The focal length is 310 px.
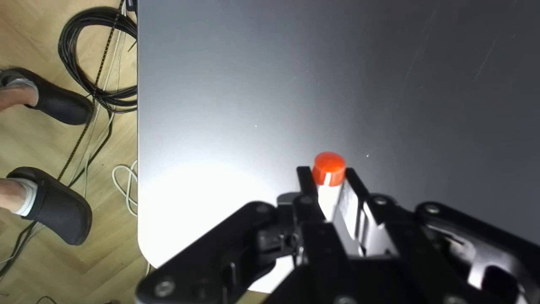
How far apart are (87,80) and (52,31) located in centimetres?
17.3

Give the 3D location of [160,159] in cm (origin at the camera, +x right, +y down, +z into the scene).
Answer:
(-11.3, 0.6, 31.4)

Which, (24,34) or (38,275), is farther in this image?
(38,275)

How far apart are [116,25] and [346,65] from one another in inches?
37.33

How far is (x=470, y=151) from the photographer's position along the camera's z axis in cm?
30.4

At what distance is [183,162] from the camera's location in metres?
0.315

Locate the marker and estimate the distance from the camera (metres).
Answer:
[329,166], 0.156 metres

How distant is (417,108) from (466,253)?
206 mm

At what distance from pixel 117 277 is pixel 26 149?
0.685 metres

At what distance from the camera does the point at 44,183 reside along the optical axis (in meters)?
0.860

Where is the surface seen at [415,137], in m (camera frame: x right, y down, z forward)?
(0.139, -0.016, 0.300)

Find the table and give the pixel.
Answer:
(252,101)

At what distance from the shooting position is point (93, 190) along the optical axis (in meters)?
1.268

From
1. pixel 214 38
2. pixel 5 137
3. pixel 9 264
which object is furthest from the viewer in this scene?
pixel 9 264

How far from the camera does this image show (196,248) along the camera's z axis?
9.8 cm

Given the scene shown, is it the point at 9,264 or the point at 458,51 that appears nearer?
the point at 458,51

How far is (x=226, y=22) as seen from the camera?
0.859 feet

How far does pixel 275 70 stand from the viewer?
0.277 metres

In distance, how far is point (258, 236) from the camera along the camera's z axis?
113 millimetres
